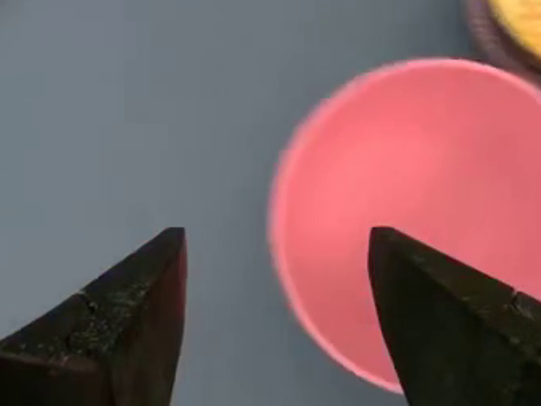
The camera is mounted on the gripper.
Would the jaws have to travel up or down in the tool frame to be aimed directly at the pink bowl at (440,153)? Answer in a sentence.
The gripper should go down.

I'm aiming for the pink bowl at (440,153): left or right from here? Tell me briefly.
Right, no doubt.

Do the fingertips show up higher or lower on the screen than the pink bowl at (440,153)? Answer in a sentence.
In the picture, the fingertips appear lower than the pink bowl at (440,153).

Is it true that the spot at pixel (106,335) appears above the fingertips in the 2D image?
No.

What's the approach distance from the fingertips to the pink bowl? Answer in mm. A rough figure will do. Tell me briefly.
Approximately 166 mm.

